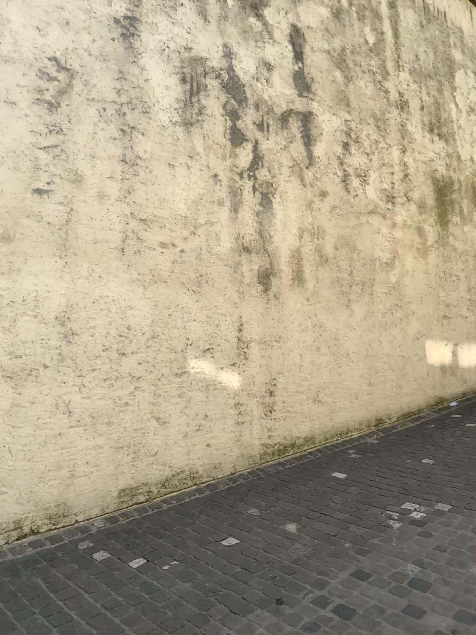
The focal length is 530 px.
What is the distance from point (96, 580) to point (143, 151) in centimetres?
295

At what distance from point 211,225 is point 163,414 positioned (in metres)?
1.60

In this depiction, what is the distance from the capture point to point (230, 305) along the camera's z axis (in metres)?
4.50

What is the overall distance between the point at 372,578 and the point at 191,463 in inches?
68.8

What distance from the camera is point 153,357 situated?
13.1 feet

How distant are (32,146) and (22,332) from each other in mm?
1251

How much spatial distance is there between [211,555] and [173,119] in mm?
3240

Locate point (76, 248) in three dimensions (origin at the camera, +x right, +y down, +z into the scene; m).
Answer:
(-1.12, -0.47, 3.67)

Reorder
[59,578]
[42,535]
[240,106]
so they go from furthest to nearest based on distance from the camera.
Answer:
1. [240,106]
2. [42,535]
3. [59,578]

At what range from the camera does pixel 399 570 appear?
9.19 ft

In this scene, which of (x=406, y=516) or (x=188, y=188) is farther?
(x=188, y=188)

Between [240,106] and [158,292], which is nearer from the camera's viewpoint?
[158,292]

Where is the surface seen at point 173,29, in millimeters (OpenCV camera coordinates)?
(-545, -2381, 4414)

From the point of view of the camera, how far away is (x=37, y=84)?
3.61 metres

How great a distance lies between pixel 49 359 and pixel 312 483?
85.0 inches

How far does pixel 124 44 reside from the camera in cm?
407

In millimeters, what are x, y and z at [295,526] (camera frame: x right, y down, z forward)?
(355, 1333, 3361)

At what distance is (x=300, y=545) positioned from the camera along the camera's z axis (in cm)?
310

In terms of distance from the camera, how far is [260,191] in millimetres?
4832

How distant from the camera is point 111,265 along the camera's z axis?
12.6 feet

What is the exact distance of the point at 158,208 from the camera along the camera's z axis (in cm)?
413

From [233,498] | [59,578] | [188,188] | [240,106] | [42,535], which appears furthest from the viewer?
[240,106]

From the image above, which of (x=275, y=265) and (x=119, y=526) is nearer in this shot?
(x=119, y=526)
